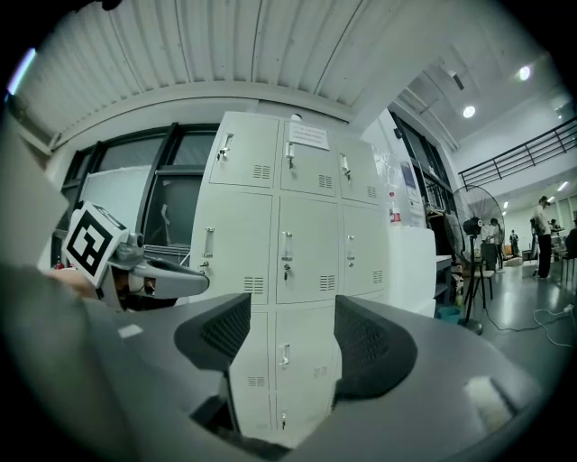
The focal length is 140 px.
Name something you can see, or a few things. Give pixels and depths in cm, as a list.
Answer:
- lockers [289,270]: 49.8 cm

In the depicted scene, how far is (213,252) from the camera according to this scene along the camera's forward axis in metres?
0.443

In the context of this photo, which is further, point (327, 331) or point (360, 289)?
point (360, 289)

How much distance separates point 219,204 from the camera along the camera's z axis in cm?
47.6

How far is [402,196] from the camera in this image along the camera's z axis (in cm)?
80.4

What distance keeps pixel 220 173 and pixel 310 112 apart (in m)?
1.456

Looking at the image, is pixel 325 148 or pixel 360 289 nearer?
pixel 360 289

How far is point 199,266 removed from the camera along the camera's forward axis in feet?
1.383

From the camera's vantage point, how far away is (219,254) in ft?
1.467

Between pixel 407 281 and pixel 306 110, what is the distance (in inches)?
72.26

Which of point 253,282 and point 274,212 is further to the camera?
point 274,212

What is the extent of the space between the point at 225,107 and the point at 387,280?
2.034 metres

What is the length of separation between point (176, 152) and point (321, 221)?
6.138 ft

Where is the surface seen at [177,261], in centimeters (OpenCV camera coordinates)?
(-97.8, 27.4, 96.1)

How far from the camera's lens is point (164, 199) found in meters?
1.120

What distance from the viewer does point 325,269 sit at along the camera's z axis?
0.532 meters

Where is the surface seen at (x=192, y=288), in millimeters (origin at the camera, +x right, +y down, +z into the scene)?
(-130, 78, 149)

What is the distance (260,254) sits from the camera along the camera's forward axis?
0.482m
